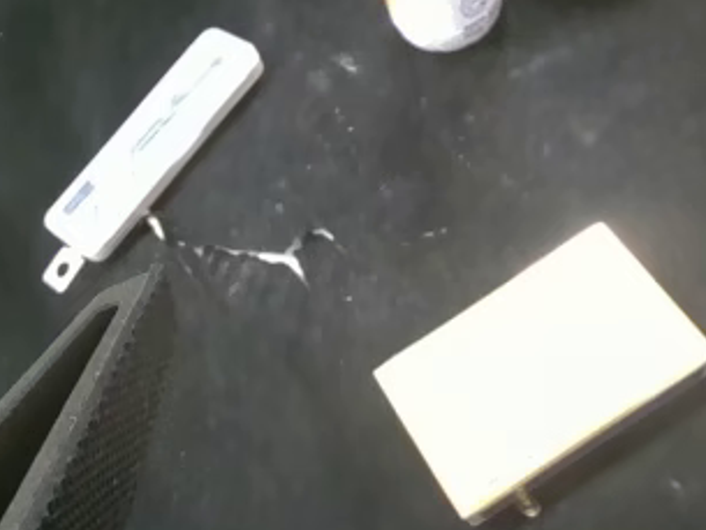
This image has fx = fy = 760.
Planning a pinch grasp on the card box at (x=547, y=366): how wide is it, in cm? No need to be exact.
Maybe 6 centimetres.
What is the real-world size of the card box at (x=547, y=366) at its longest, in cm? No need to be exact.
Estimated 10 centimetres.
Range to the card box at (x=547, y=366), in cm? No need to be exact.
I'd estimate 25 centimetres.
